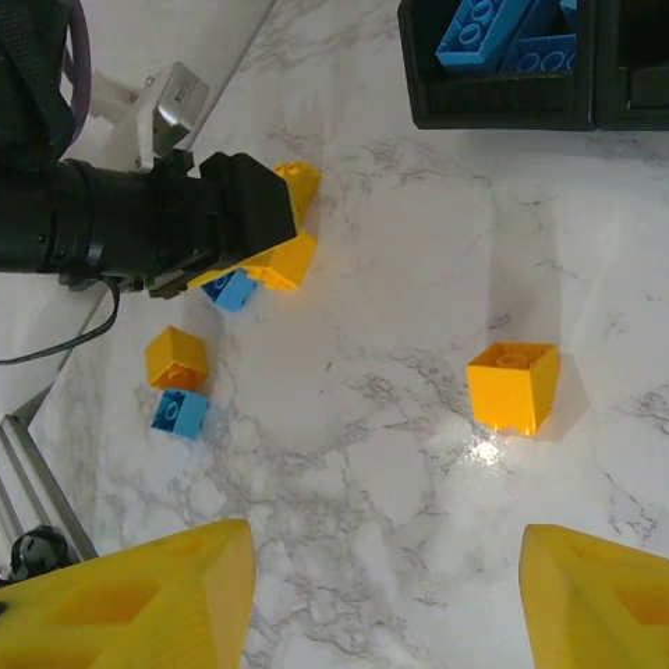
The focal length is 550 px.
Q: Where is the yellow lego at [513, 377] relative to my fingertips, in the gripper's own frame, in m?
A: Move 0.053 m right, 0.041 m down and 0.139 m forward.
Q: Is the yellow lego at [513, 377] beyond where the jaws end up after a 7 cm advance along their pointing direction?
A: yes
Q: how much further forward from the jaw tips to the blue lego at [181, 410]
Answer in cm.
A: Approx. 25.7 cm.
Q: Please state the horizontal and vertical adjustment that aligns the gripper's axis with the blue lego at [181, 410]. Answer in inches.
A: The alignment correction needed for the blue lego at [181, 410] in the gripper's frame is 5.7 in left and 5.3 in down.
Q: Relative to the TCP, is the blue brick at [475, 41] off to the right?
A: yes
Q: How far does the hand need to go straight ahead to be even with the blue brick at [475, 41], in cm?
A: About 28.3 cm along the axis.
